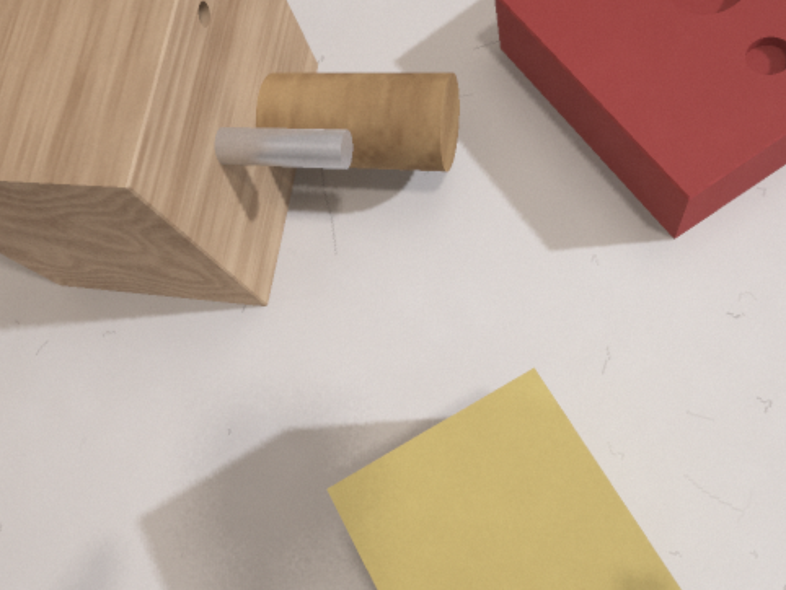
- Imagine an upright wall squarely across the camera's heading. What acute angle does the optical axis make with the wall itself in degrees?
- Approximately 22°
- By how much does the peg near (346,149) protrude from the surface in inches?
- Approximately 1 inch
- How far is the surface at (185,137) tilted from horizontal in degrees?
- Approximately 90°
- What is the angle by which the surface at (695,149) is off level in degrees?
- Approximately 0°
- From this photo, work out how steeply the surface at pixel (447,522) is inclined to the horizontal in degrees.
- Approximately 0°
